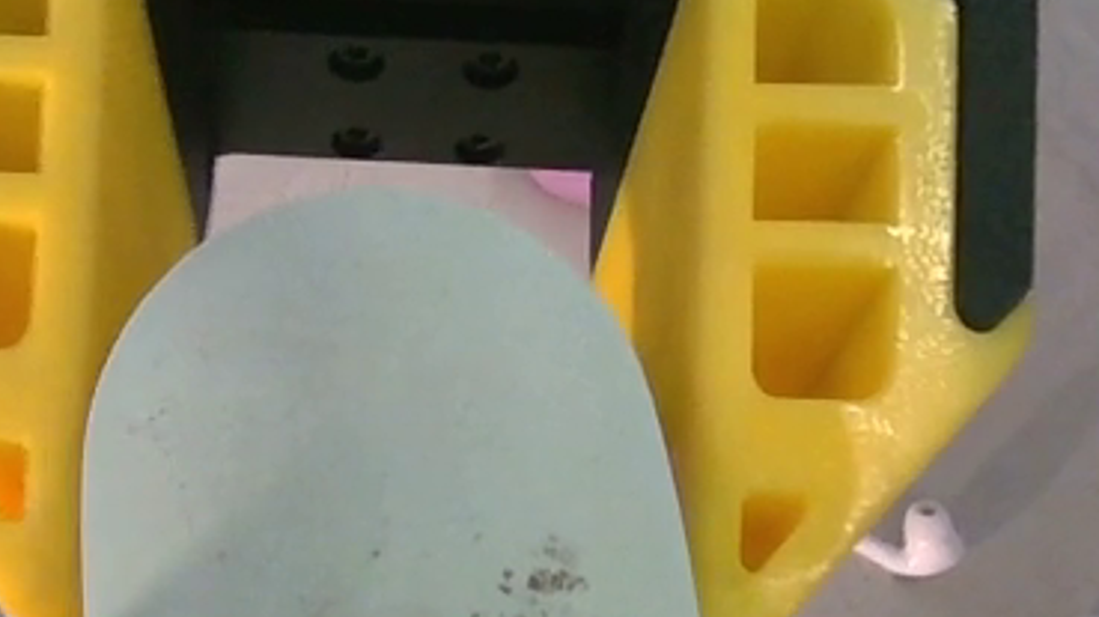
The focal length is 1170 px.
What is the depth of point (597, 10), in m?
0.131
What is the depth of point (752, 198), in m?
0.086
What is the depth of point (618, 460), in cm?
7.8
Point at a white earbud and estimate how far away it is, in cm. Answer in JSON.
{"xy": [930, 546], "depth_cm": 32.9}
